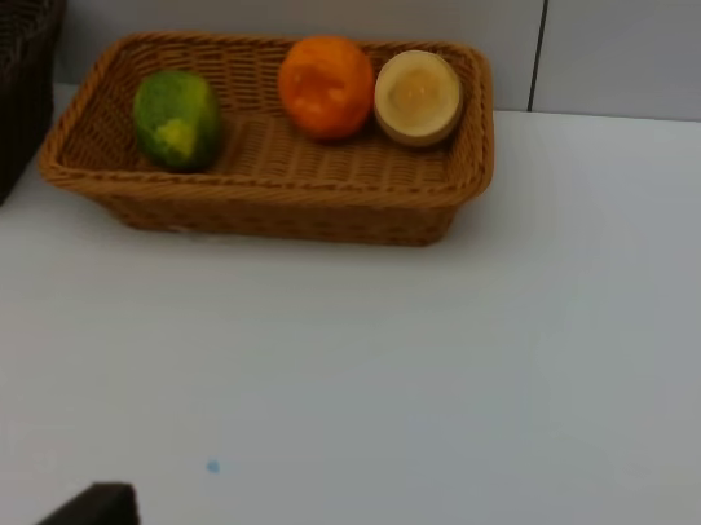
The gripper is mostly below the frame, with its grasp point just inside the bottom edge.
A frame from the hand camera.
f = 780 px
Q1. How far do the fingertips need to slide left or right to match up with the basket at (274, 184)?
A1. Probably 0.086m to the left.

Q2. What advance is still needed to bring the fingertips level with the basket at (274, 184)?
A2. The basket at (274, 184): 0.387m.

